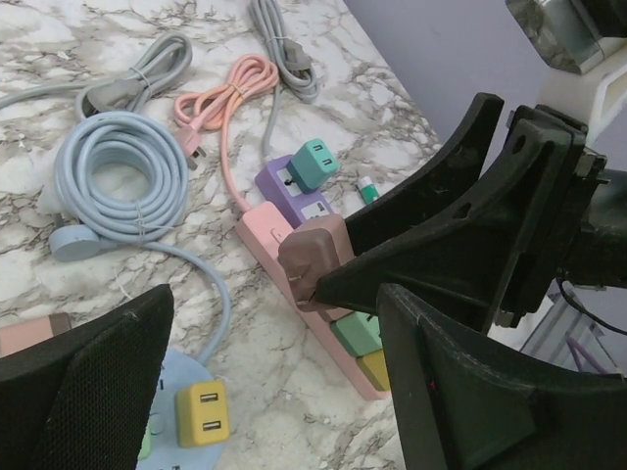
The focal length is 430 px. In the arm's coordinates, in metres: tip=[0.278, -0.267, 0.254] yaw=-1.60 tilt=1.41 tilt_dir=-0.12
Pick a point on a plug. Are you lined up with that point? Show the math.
Plug: pixel (201, 399)
Going straight down, the gripper lands at: (135, 395)
Gap right in the image ≈ 0.030 m
Gap up in the image ≈ -0.010 m
Image right, in the arm's axes = (cos(yaw), sin(yaw)) = (cos(-1.60), sin(-1.60)) = (-0.029, -1.000)
Image up, in the arm's axes = (-sin(yaw), cos(yaw)) = (1.000, -0.029)
Move = gap right * image right + gap up * image up = 0.030 * (-0.029, -1.000) + (-0.010) * (1.000, -0.029) = (-0.011, -0.030) m
Goal = tip + move = (0.278, -0.267) + (-0.011, -0.030) = (0.267, -0.297) m
Length of the move = sqrt((-0.011)^2 + (-0.030)^2) = 0.032 m
Lined up (within 0.02 m)? 0.032 >= 0.02, so no
